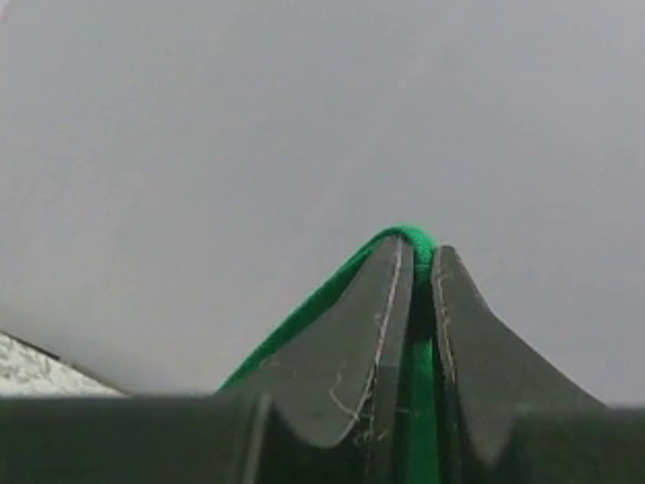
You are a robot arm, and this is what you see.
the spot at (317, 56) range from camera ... 837 mm
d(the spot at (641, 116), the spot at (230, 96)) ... 441 mm
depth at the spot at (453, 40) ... 818 mm
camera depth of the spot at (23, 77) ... 862 mm
